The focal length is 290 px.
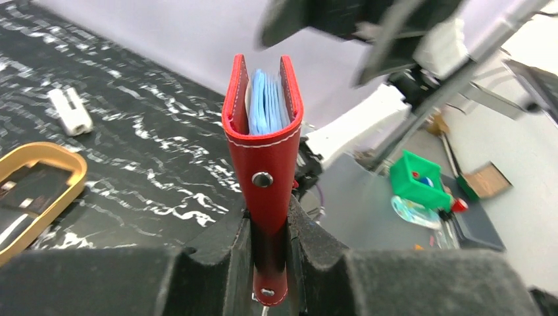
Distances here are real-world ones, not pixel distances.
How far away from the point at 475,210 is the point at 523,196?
0.33m

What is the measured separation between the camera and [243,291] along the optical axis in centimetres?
8.6

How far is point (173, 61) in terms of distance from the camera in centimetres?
76.8

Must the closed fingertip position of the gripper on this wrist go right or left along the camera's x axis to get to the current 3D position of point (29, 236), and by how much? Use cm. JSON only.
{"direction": "left", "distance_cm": 31.5}

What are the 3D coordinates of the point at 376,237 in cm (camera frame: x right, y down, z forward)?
(24.2, 18.3, 67.3)

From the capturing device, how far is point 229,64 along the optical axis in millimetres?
758

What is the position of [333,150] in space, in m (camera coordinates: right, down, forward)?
(0.109, -0.019, 0.519)

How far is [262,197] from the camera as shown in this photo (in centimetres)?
9.9

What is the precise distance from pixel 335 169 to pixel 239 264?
71.7 cm

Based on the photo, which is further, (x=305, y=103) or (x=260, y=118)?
(x=305, y=103)

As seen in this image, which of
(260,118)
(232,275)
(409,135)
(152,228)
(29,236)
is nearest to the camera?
(232,275)

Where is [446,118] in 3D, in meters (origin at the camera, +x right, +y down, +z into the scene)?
(2.059, -0.507, 3.365)

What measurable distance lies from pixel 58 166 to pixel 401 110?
587mm

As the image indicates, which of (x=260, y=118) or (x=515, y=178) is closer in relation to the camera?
(x=260, y=118)

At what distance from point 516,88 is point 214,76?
75.4 cm

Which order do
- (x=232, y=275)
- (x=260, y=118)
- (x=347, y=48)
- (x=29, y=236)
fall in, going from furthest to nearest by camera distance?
(x=347, y=48), (x=29, y=236), (x=260, y=118), (x=232, y=275)

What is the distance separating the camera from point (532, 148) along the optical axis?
2227 mm

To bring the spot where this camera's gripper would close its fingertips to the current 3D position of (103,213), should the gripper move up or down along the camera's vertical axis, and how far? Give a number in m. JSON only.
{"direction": "down", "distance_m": 0.067}

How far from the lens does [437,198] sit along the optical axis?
798mm

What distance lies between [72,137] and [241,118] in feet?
1.78

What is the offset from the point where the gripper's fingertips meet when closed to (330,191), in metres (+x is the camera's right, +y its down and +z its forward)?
(0.144, 0.058, 0.562)

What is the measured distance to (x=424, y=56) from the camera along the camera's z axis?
42.6 cm

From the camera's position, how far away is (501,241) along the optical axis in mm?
2168

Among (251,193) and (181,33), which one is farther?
(181,33)

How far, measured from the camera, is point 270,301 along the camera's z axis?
146 mm

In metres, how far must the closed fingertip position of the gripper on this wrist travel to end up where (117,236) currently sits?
0.39

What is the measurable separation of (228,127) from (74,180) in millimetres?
483
